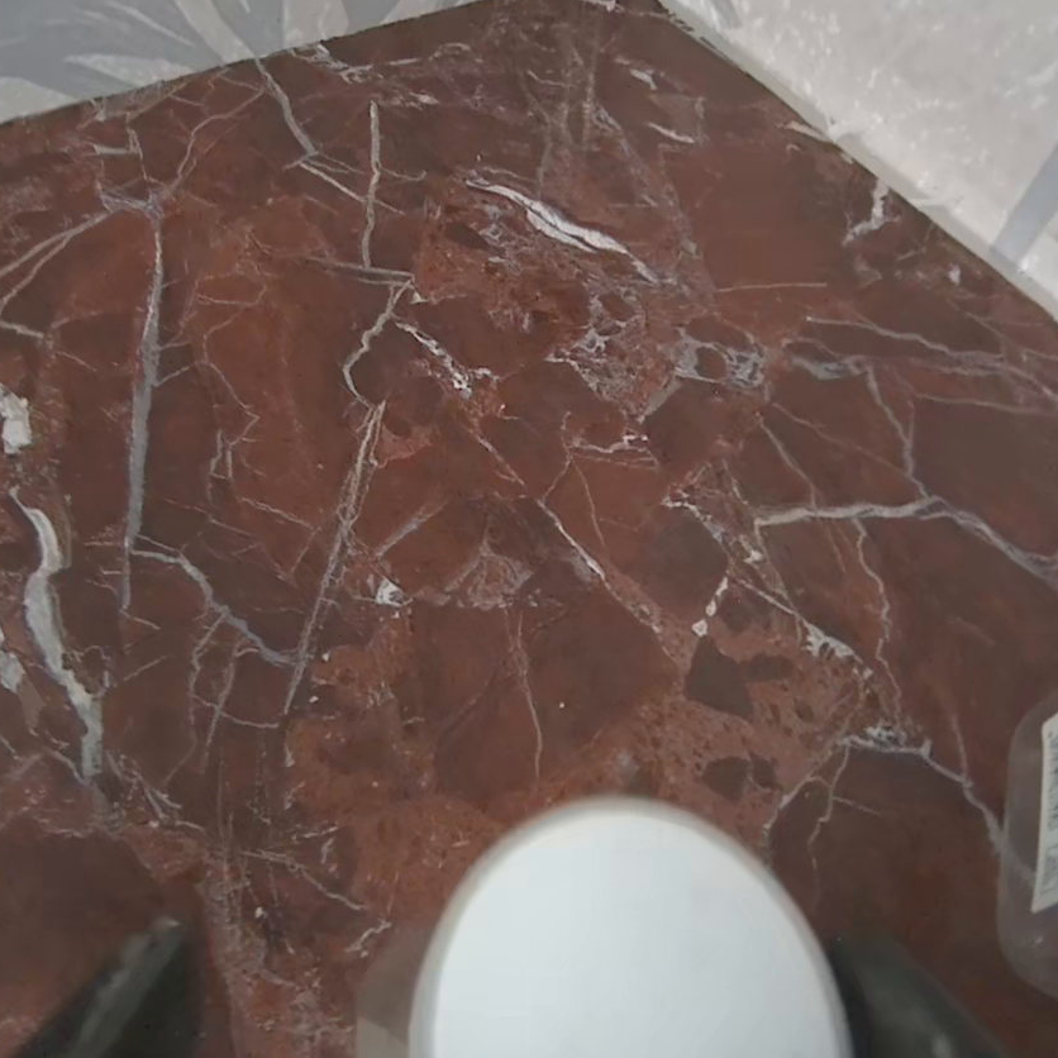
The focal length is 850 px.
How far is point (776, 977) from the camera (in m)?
0.076
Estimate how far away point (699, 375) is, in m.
0.402
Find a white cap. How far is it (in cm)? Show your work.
Location: (625, 1008)
Endpoints: (413, 1016), (840, 1016)
Apparent size = 840 - 413 = 427 px
Actual size: about 3.7 cm
Depth = focal length * actual size / apparent size = 850 * 3.7 / 427 = 7.4 cm
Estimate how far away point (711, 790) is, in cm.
29.2
